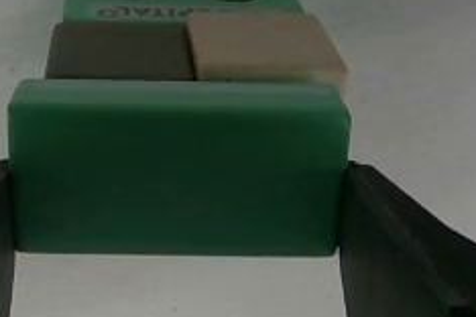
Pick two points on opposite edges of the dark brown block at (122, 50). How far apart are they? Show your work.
Real size ≈ 2.8 cm
Edges: (49, 50), (190, 50)
Size in pixels = 190 - 49 = 141 px
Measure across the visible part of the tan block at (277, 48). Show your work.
Real size ≈ 3.1 cm
Edges: (189, 40), (341, 55)
Size in pixels = sqrt((341 - 189)^2 + (55 - 40)^2) = 153 px
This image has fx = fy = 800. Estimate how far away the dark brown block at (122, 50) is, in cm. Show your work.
Distance = focal length * real size / size in pixels = 800 * 2.8 / 141 = 15.9 cm
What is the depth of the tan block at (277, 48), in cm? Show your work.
Distance = focal length * real size / size in pixels = 800 * 3.1 / 153 = 16.2 cm
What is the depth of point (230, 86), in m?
0.139
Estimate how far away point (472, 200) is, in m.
0.250
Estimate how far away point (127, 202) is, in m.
0.137
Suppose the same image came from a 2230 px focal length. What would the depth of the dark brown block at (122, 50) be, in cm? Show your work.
Distance = focal length * real size / size in pixels = 2230 * 2.8 / 141 = 44.3 cm
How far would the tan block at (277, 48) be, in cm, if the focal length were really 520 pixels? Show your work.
Distance = focal length * real size / size in pixels = 520 * 3.1 / 153 = 10.5 cm
